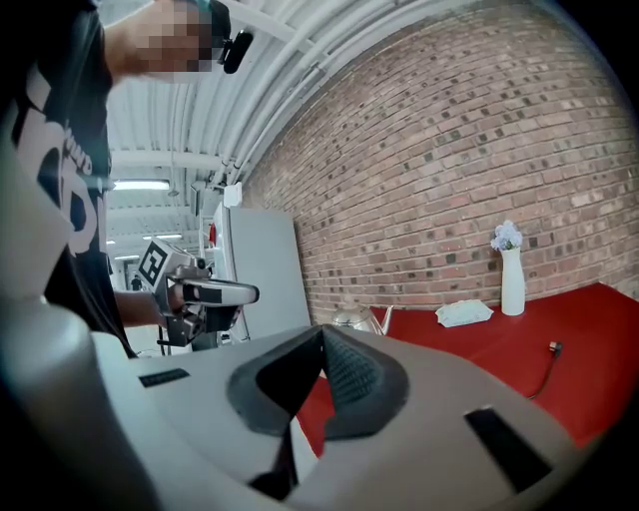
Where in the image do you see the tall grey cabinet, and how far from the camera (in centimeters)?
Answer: (x=263, y=268), 96.2 centimeters
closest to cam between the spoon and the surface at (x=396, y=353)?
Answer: not in this picture
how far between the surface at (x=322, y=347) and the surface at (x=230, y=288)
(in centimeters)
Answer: 14.7 centimeters
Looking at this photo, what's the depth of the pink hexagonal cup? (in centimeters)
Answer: not in frame
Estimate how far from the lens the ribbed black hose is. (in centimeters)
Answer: not in this picture
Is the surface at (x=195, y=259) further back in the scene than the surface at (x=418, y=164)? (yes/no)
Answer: no
